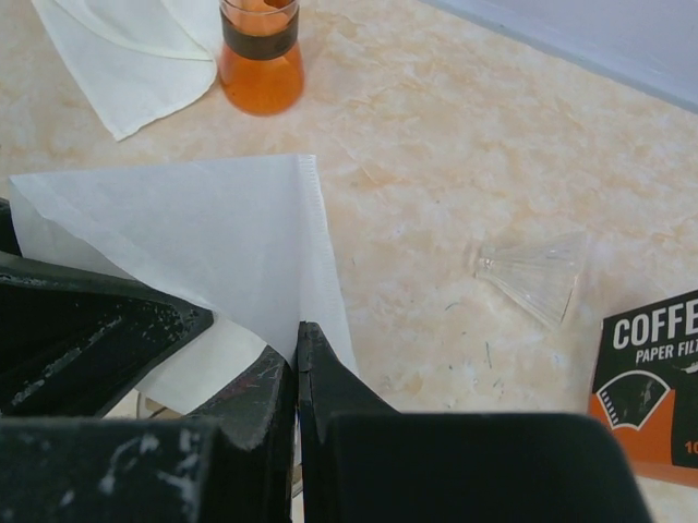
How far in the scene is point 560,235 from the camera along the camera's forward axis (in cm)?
50.0

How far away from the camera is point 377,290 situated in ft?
1.485

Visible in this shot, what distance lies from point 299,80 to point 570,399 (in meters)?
0.408

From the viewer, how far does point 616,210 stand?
51.9 cm

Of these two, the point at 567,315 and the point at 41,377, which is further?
the point at 567,315

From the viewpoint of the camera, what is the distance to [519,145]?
528 millimetres

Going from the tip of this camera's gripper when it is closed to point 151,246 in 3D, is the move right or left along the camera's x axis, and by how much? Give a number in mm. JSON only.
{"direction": "left", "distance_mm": 43}

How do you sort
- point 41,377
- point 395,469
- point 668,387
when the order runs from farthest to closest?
point 668,387
point 41,377
point 395,469

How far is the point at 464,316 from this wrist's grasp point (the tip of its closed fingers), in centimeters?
33.4

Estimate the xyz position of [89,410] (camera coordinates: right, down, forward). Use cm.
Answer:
(-7.9, 4.5, 13.6)

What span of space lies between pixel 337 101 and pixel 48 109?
0.990 feet

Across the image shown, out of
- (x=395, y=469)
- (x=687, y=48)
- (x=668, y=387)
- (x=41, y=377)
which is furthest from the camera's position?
(x=687, y=48)

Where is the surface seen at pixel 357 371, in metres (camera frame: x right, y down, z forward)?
(0.007, 0.099, 0.430)

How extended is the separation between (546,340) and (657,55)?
367mm

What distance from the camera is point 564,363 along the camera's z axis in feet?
1.499

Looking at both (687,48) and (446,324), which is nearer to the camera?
(446,324)

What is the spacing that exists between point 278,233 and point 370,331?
308mm

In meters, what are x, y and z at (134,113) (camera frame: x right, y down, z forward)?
(-0.222, -0.153, 0.472)

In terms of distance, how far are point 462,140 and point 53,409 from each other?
476mm

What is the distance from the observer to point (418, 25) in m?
0.564

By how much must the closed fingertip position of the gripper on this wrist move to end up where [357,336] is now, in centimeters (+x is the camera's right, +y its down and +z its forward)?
(2.2, 4.7, 28.8)

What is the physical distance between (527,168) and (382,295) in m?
0.218

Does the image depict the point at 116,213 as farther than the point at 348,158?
No

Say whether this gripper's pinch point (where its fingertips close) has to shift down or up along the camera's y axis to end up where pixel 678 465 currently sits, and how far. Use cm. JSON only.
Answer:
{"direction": "down", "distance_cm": 11.9}

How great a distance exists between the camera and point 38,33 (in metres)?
0.489

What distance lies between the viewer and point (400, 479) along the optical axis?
3.1 cm

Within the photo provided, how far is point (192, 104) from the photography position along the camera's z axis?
487 millimetres
